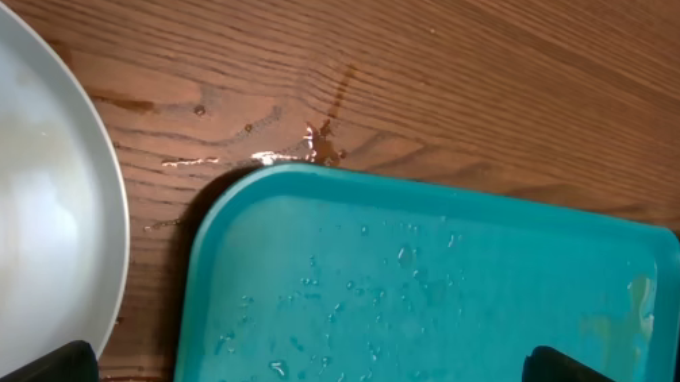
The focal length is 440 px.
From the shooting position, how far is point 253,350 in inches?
8.18

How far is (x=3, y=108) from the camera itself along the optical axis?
148 millimetres

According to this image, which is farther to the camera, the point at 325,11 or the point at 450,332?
the point at 450,332

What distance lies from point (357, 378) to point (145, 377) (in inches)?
4.40

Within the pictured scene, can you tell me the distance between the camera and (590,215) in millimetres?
327

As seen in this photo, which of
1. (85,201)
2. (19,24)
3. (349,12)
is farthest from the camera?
(349,12)

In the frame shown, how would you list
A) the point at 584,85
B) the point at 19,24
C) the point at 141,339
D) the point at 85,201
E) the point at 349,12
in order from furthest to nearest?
1. the point at 584,85
2. the point at 349,12
3. the point at 141,339
4. the point at 85,201
5. the point at 19,24

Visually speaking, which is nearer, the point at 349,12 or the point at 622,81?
the point at 349,12

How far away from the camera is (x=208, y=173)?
0.198 metres

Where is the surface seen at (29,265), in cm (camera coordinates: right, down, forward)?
(-11.7, 2.8, 15.6)

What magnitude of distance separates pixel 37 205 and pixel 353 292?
0.153 m

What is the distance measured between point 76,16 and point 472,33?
217mm

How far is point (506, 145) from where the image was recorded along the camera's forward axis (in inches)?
11.72

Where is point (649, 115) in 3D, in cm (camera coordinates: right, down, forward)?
(25.7, -6.3, 38.4)

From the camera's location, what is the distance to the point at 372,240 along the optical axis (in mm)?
241

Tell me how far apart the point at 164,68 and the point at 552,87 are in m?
0.261

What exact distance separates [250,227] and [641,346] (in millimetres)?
361

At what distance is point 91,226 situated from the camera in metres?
0.161

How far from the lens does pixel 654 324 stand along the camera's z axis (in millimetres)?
383

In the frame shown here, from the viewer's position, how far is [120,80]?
0.179 meters

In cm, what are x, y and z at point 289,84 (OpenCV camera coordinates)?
(-2.5, -5.2, 21.8)

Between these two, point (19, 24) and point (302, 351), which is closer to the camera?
point (19, 24)

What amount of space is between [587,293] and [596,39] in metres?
0.191
